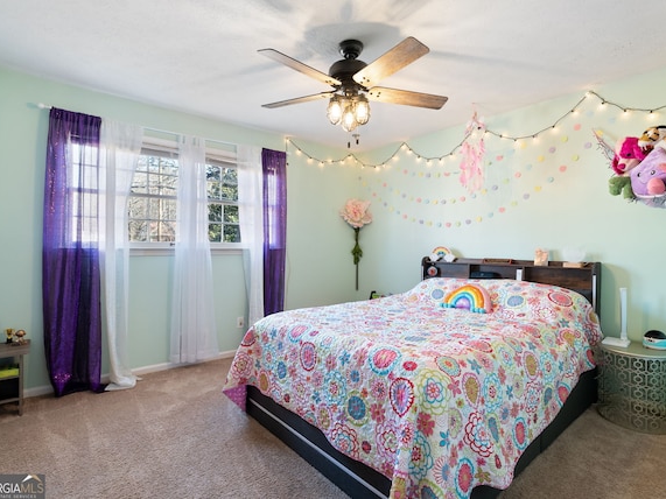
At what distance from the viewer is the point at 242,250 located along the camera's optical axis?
3932 millimetres

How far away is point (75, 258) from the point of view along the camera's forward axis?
293 cm

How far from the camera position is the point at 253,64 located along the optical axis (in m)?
2.53

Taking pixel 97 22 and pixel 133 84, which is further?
pixel 133 84

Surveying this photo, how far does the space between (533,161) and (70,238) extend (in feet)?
13.3

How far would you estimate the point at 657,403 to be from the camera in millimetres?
2207

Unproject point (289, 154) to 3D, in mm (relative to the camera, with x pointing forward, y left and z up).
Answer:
(4266, 521, 1160)

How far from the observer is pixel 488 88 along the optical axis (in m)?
2.84

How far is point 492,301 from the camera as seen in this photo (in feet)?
9.10

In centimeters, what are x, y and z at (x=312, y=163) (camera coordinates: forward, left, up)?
(445, 26, 109)

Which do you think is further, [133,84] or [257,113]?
[257,113]

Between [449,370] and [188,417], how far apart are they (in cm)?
196

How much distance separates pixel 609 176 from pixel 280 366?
113 inches

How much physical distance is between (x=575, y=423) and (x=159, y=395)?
313cm

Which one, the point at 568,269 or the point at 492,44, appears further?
the point at 568,269

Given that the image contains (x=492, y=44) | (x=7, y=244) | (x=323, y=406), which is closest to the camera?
(x=323, y=406)

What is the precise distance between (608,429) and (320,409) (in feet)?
6.45

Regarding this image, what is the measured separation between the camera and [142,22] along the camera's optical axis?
2.08 metres

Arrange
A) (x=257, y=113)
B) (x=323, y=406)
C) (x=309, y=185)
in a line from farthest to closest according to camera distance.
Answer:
(x=309, y=185), (x=257, y=113), (x=323, y=406)

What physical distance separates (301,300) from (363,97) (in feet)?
9.22

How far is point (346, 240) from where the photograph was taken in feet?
15.8

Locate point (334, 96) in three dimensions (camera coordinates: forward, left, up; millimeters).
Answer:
(2124, -10, 936)

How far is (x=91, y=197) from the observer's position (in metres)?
3.02
